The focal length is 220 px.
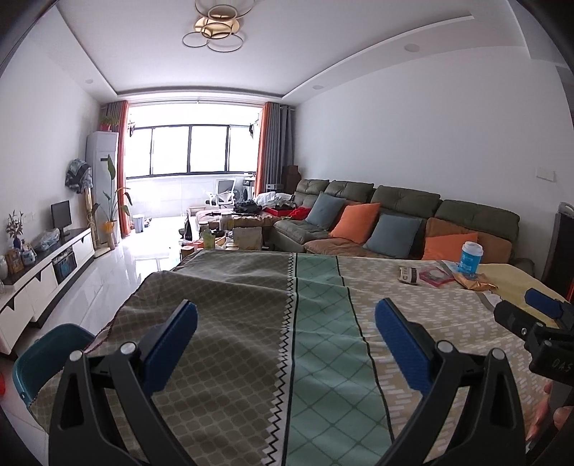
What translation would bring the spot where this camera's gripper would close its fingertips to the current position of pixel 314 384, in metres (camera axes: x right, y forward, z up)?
(0.024, 0.036, -0.097)

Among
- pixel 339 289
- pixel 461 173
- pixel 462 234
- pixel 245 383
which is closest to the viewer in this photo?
pixel 245 383

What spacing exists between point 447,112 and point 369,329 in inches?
77.29

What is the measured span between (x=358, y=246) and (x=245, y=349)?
1.62m

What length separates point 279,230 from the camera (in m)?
2.25

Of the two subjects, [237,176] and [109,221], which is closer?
[109,221]

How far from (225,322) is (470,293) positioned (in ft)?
1.42

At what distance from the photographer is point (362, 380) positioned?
17.0 cm

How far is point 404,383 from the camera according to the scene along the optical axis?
0.16 metres

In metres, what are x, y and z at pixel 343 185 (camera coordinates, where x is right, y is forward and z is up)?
(0.610, 2.335, 0.578)

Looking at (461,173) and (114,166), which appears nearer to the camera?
(461,173)

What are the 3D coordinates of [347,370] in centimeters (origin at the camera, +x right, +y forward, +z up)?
(5.8, 18.4, -13.0)

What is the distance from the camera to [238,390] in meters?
0.15

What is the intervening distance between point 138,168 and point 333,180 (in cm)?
396.8

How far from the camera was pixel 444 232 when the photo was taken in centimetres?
124.1

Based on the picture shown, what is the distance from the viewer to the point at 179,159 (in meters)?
4.17

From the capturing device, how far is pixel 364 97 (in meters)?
2.11

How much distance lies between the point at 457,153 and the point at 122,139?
4.20 metres

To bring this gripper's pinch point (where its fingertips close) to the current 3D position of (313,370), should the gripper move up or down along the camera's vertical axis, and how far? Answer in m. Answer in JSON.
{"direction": "down", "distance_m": 0.092}

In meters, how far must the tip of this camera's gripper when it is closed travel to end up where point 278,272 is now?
0.26

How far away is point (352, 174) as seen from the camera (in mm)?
2442

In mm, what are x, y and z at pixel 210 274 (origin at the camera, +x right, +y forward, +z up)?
(-135, 361, -63)

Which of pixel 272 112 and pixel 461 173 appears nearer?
pixel 461 173

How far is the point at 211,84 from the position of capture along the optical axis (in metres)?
2.58

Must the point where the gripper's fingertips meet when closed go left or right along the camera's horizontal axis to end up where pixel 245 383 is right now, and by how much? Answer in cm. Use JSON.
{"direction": "left", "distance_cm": 3.7}

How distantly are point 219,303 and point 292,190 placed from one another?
130.68 inches

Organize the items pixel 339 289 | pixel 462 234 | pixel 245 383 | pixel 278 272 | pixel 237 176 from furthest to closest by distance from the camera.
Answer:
pixel 237 176 > pixel 462 234 > pixel 278 272 > pixel 339 289 > pixel 245 383
